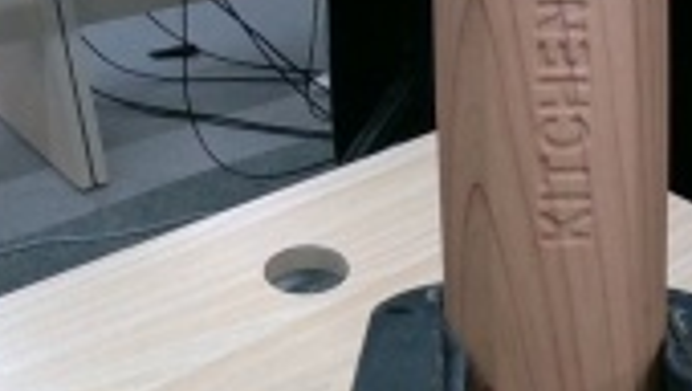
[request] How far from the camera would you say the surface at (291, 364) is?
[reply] Somewhere near 46.6 centimeters.
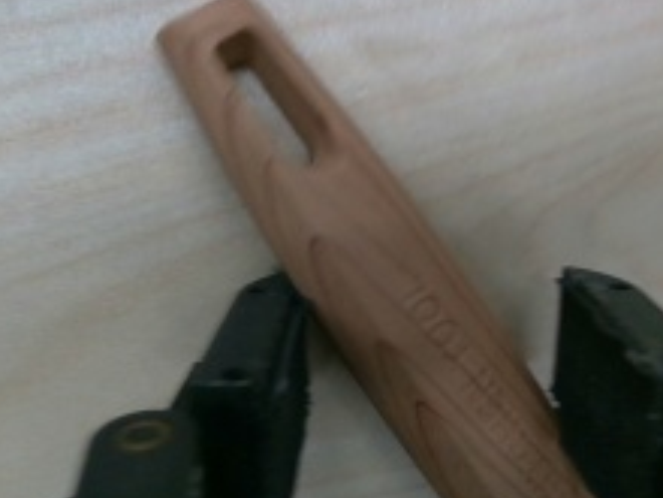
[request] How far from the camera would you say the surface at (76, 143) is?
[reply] Somewhere near 11.4 centimeters.
